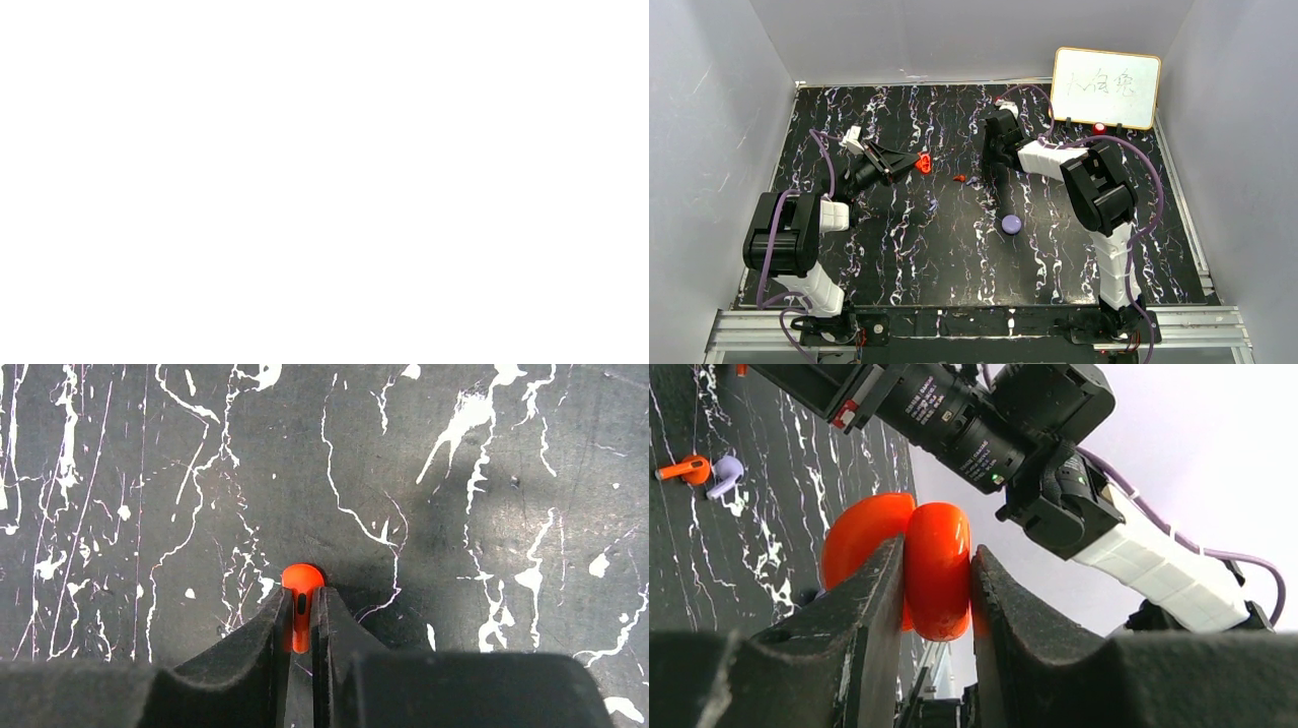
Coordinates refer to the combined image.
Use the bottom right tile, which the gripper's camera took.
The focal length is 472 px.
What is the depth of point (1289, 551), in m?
0.78
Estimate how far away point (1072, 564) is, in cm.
85.1
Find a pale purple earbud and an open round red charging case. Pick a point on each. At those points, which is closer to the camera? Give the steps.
Pale purple earbud: at (726, 476), depth ≈ 28.9 cm
Open round red charging case: at (936, 563), depth ≈ 13.5 cm
Comparison: 13.5 < 28.9
Closer to the camera: open round red charging case
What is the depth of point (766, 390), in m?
0.36
